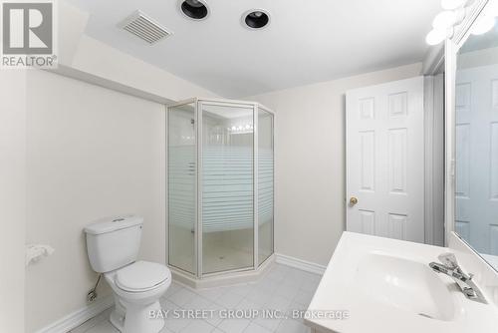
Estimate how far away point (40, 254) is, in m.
1.27
